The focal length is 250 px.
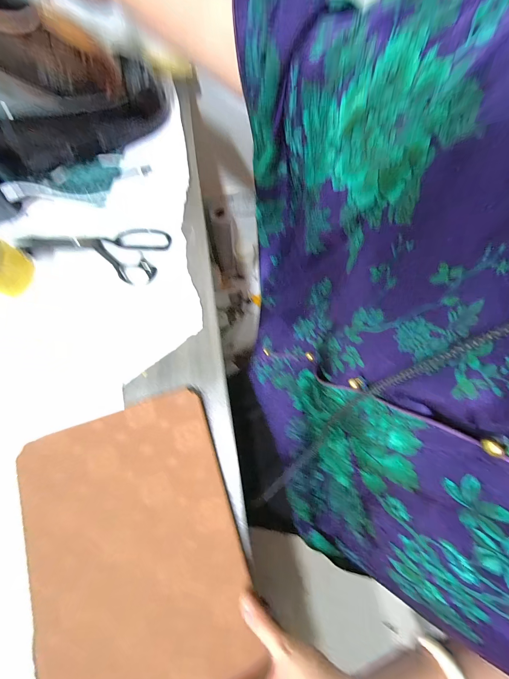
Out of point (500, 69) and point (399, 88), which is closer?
point (500, 69)

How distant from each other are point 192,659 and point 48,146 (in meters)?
0.696

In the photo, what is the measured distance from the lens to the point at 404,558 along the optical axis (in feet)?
0.608

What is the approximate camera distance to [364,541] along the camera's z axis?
22.3 cm

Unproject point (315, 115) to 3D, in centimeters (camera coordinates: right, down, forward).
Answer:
(5.9, -21.6, 24.6)

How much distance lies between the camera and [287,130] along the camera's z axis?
285 mm

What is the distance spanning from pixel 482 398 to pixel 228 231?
94.7 centimetres

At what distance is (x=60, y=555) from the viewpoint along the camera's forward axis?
0.972 ft

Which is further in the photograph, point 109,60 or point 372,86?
point 109,60

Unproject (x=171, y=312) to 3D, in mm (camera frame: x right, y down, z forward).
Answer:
(-127, -40, 387)

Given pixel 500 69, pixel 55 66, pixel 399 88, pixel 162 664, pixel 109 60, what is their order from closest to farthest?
1. pixel 500 69
2. pixel 399 88
3. pixel 162 664
4. pixel 55 66
5. pixel 109 60

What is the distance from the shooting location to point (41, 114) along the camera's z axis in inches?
14.53

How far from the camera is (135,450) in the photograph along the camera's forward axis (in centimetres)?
31.9

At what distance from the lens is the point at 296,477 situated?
375 mm

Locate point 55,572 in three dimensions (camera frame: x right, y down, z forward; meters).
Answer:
(-0.229, 0.269, 0.294)

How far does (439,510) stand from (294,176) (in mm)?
366

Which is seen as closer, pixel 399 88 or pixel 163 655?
pixel 399 88

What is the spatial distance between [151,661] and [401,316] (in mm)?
424

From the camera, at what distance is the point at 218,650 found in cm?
26.9

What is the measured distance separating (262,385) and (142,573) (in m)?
0.271

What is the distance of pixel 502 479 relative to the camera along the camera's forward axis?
0.138 metres

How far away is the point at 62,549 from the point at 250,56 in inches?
22.61

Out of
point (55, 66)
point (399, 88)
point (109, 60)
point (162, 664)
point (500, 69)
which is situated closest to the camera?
point (500, 69)
